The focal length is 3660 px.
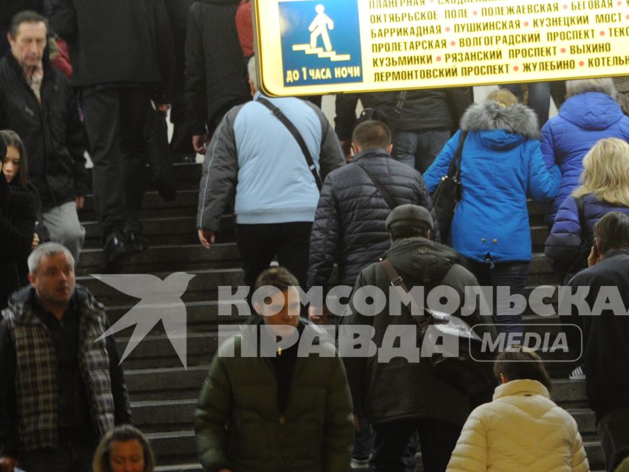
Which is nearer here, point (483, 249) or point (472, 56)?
point (472, 56)

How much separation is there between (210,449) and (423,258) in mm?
2274

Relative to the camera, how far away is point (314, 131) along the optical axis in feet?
72.5

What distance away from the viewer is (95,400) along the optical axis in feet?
57.5

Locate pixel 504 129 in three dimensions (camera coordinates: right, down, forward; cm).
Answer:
(112, -63, 2157)

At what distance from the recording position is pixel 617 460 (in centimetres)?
1679

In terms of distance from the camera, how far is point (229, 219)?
25178 mm

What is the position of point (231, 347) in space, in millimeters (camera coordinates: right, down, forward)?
(-372, 501, 16469)

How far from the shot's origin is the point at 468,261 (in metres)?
21.4

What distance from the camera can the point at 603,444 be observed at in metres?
18.0

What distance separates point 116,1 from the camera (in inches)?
951

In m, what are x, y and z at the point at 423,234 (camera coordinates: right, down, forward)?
(0.55, -0.01, 18.61)

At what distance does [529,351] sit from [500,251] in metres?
5.04

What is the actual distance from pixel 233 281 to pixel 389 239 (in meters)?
3.09

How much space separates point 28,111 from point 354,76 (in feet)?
22.2

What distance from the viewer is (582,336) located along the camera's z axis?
18193 millimetres

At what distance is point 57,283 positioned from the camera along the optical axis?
1758cm

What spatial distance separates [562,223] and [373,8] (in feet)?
13.8

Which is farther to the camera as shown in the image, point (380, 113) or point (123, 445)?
point (380, 113)

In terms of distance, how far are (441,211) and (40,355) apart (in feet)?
14.5

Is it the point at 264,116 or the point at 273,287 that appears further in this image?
the point at 264,116
